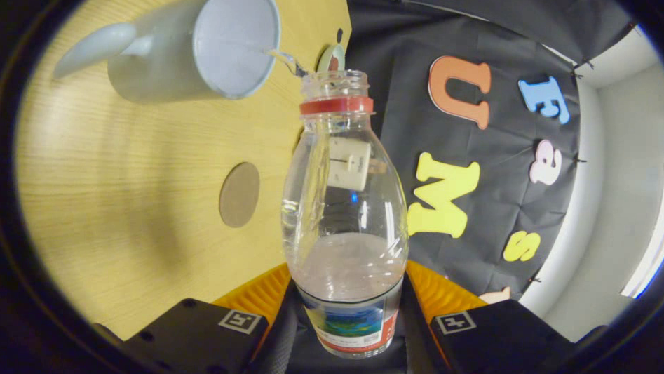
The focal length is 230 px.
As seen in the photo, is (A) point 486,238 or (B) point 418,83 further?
(A) point 486,238

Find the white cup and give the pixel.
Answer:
(203, 48)

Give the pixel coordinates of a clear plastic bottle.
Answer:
(343,205)

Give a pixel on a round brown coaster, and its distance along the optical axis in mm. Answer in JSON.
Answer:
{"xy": [238, 194], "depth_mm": 318}

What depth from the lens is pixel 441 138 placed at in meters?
0.746

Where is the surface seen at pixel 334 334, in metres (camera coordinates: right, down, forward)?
(-0.001, 0.098, 0.107)

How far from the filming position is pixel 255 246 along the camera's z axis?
0.387 m

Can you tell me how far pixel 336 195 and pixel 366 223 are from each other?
0.018 metres

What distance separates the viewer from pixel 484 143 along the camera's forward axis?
74.1 centimetres

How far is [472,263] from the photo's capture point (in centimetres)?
83.8

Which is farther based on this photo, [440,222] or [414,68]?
[440,222]

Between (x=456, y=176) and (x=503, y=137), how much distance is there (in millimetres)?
302

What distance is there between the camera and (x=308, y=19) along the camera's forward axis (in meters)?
0.348

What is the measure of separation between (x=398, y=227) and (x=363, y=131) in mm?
50

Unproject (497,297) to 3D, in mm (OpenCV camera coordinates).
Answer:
(885, 728, 878)

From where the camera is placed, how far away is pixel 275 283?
0.375 feet

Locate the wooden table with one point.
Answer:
[126, 205]

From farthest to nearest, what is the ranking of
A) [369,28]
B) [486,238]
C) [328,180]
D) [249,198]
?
[486,238]
[369,28]
[249,198]
[328,180]

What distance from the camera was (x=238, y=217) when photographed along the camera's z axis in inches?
12.85

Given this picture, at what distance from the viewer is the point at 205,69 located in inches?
3.32

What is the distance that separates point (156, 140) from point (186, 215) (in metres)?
0.102

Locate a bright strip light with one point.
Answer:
(659, 229)
